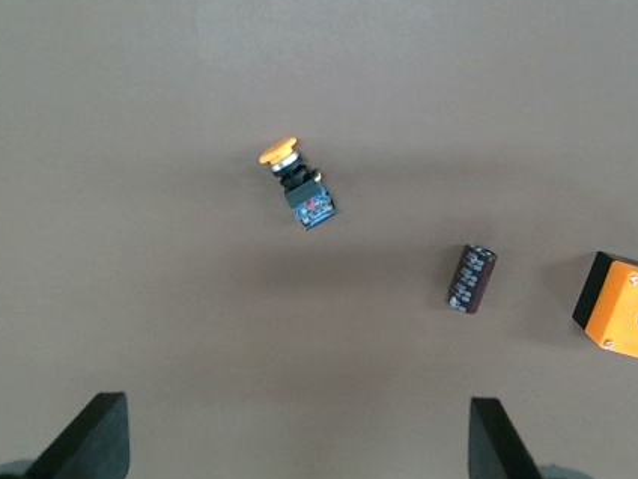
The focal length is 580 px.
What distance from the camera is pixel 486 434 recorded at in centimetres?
13.1

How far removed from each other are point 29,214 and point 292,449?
355mm

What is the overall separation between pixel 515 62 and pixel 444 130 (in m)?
0.088

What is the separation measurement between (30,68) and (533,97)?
0.458 metres

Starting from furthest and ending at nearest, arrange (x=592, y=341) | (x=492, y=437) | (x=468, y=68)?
(x=592, y=341), (x=468, y=68), (x=492, y=437)

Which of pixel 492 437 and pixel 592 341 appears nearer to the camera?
pixel 492 437

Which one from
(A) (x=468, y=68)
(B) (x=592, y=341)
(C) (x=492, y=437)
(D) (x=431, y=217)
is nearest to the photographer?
(C) (x=492, y=437)

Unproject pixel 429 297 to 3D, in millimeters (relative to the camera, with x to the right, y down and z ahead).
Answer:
(110, 57, 581)

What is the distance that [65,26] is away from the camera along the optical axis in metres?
0.511

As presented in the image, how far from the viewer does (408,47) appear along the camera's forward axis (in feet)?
1.680

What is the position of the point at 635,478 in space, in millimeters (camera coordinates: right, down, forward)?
(349, 262, 641)

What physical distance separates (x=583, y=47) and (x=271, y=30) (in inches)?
11.17

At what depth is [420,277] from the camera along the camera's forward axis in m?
0.575

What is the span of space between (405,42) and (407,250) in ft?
0.643

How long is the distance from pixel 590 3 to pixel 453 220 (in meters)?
0.232

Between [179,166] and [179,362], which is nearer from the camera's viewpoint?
[179,166]

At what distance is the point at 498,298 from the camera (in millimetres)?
581

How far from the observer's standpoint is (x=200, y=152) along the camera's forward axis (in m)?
0.542

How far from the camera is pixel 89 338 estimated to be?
1.955 feet

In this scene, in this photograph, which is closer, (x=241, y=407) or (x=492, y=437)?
(x=492, y=437)

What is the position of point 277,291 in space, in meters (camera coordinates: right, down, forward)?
(-0.040, 0.050, 0.580)

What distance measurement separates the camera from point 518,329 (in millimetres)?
590

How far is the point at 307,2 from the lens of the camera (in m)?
0.502
